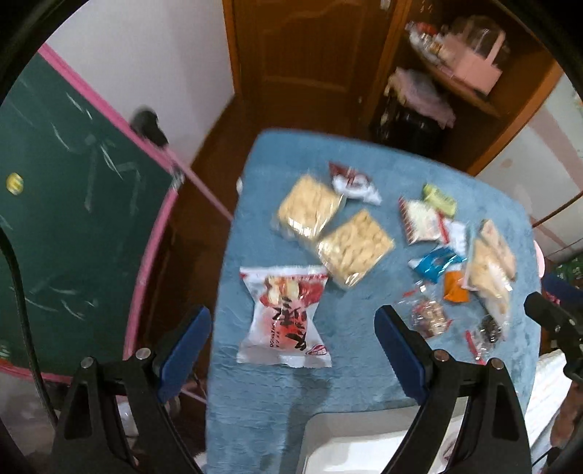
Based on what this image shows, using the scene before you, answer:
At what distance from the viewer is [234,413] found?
208 millimetres

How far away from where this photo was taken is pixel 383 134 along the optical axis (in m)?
1.023

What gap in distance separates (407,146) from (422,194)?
2.737 feet

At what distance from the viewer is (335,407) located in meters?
0.214

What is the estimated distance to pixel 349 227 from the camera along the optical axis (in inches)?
10.01

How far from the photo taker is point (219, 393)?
216mm

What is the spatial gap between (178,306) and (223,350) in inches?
30.62

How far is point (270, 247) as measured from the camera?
273 millimetres

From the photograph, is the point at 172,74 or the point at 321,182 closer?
the point at 321,182

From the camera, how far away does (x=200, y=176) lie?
1.079m

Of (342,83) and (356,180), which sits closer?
(356,180)

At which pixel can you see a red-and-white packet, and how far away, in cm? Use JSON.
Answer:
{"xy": [286, 319], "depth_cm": 20.3}

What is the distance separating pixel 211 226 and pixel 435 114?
116.7 cm

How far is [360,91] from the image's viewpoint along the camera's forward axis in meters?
1.085

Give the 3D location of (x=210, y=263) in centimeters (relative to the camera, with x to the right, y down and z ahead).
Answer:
(-34.9, 7.0, 94.1)

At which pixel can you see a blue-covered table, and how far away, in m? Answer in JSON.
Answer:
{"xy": [255, 401], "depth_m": 0.215}

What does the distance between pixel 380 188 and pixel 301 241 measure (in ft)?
0.495

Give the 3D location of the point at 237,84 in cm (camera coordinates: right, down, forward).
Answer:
(-34.0, -107.1, 115.7)

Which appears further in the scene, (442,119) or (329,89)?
(329,89)
